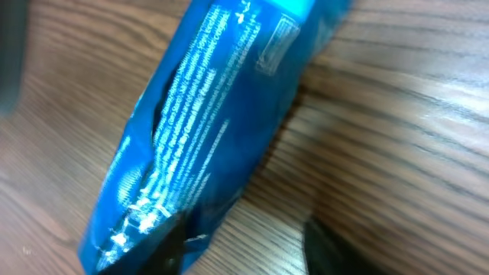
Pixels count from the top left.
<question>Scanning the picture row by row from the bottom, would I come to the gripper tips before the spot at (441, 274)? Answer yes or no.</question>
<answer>No</answer>
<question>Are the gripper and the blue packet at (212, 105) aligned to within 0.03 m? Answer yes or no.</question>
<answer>No</answer>
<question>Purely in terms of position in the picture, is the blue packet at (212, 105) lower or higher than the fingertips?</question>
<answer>Higher</answer>
